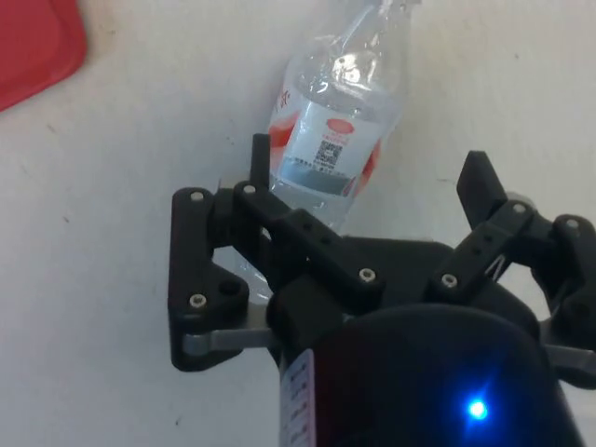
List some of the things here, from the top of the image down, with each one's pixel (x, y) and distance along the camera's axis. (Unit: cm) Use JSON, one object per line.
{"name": "red plastic tray", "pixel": [42, 42], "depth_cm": 29.8}
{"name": "clear plastic bottle", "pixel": [340, 99], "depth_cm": 27.5}

